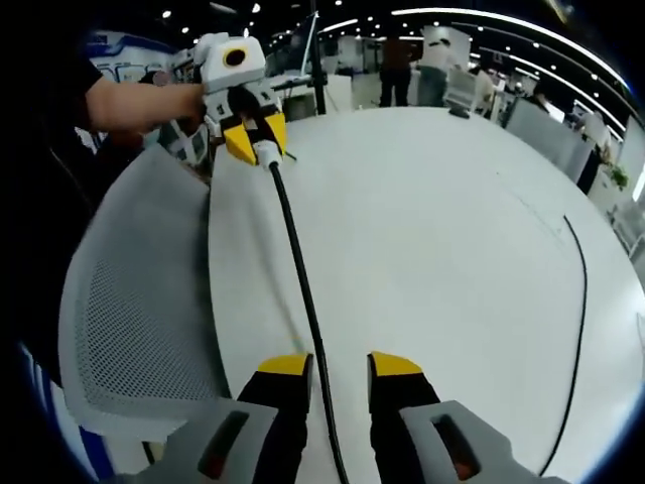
Operator: Could you check if the gland seen at column 267, row 153 is closer to the camera than 0.08 m?
A) Yes
B) No
Robot: B)
Operator: Does the camera see the spot at column 161, row 178 at a greater distance than the spot at column 460, row 313?
A) Yes
B) No
Robot: A)
Operator: Find the distance between the gland seen at column 267, row 153 and the spot at column 372, row 290.
A) 0.170 m
B) 0.255 m
Robot: A)
Operator: Please tell me the depth of the spot at column 425, row 78 as seen from the camera.
A) 3.367 m
B) 2.333 m
C) 1.617 m
D) 4.858 m
Robot: B)
Operator: Find the distance between the spot at column 425, row 78 and the spot at column 460, row 313.
A) 13.861 m
B) 5.870 m
C) 3.820 m
D) 9.020 m
Robot: C)
